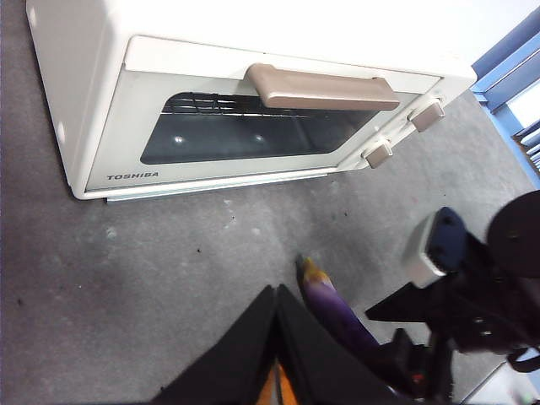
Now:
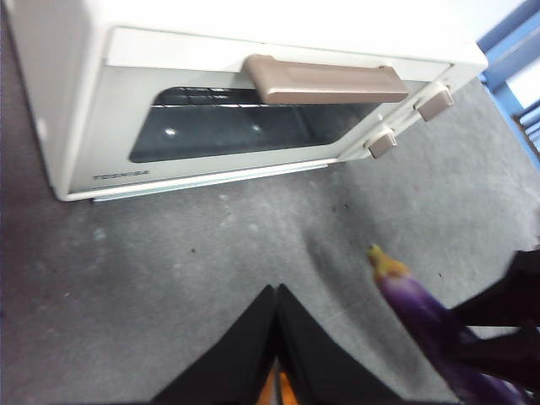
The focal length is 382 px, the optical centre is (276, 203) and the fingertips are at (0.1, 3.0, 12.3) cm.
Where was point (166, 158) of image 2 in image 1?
[175, 161]
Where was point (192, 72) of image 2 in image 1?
[201, 78]
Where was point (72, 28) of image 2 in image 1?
[96, 37]
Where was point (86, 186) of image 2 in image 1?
[101, 186]
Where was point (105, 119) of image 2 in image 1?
[122, 121]
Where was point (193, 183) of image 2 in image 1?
[199, 187]
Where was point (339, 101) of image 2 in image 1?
[335, 107]
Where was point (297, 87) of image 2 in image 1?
[296, 93]
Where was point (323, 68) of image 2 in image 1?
[320, 77]
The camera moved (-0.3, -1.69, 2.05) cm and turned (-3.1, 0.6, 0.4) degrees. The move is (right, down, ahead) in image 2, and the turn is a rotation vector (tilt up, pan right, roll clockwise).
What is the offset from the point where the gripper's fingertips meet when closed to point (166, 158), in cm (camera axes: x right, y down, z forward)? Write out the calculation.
Same point in image 1: (175, 161)
Lens distortion: small
Corrected for the turn = (175, 161) rotated by (3.1, -0.6, -0.4) degrees = (170, 141)
Parallax in y = 141 - 158 = -17 px
Pixels from centre = 141 - 203 = -62 px
Depth = (focal length * move down - pixels from centre * move ahead) / parallax = (382 * (-1.69) - (-62) * 2.05) / (-17) = (-645.58 - (-127.1)) / (-17) = -518.48 / (-17) = 30.5 cm
Right of the camera = (x - centre x) * depth / focal length = (166 - 276) * 30.5 / 382 = -8.8 cm
Down from the camera = (y - centre y) * depth / focal length = (158 - 203) * 30.5 / 382 = -3.6 cm
From the fingertips = (right, down, depth) - fingertips = (-8.8, -3.6, 30.5) - (0.1, 3.0, 12.3) = (-8.9, -6.6, 18.2) cm
Is that point where the fingertips would close? no
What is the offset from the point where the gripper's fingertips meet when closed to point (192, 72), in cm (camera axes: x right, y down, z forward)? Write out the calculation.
Same point in image 1: (201, 78)
Lens distortion: small
Corrected for the turn = (201, 78) rotated by (3.1, -0.6, -0.4) degrees = (194, 55)
Parallax in y = 55 - 72 = -17 px
Pixels from centre = 55 - 203 = -148 px
Depth = (focal length * move down - pixels from centre * move ahead) / parallax = (382 * (-1.69) - (-148) * 2.05) / (-17) = (-645.58 - (-303.4)) / (-17) = -342.18 / (-17) = 20.1 cm
Right of the camera = (x - centre x) * depth / focal length = (192 - 276) * 20.1 / 382 = -4.4 cm
Down from the camera = (y - centre y) * depth / focal length = (72 - 203) * 20.1 / 382 = -6.9 cm
From the fingertips = (right, down, depth) - fingertips = (-4.4, -6.9, 20.1) - (0.1, 3.0, 12.3) = (-4.5, -9.9, 7.8) cm
Is that point where the fingertips would close? no
